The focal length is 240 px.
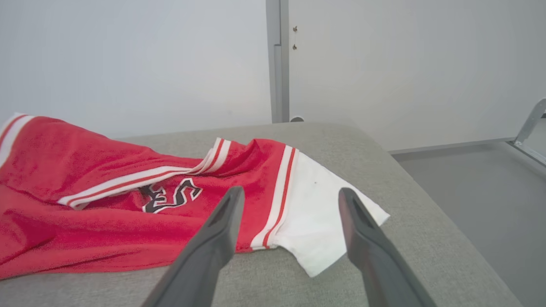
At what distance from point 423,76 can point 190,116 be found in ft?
2.027

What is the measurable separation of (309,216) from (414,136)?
69.0cm

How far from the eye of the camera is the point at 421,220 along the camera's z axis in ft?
0.719

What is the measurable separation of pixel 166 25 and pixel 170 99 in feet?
0.456

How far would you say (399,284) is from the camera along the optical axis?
6.2 cm

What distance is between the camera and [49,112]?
18.90 inches

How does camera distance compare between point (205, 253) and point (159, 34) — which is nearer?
point (205, 253)

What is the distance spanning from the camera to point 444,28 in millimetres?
568

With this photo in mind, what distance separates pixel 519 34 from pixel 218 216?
3.170ft

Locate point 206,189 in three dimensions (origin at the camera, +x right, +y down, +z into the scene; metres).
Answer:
(-0.068, 0.037, 0.254)

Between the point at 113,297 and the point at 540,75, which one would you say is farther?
the point at 540,75

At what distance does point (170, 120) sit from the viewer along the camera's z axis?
0.526 m

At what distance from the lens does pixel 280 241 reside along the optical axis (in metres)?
0.205

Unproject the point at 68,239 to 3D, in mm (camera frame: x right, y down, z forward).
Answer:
(-179, 76, 214)

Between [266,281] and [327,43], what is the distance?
1.685 feet

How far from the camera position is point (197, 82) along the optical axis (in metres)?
0.491

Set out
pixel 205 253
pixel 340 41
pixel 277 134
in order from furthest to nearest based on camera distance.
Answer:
pixel 340 41 → pixel 277 134 → pixel 205 253

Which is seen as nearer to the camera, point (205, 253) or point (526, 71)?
point (205, 253)

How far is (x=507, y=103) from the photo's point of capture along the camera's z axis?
2.477ft

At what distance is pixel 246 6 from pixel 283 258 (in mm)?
426

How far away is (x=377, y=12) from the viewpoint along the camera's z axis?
519 mm

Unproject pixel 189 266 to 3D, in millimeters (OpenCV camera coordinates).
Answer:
(-22, 30, 65)

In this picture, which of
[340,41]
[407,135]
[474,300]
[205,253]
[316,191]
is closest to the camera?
[205,253]
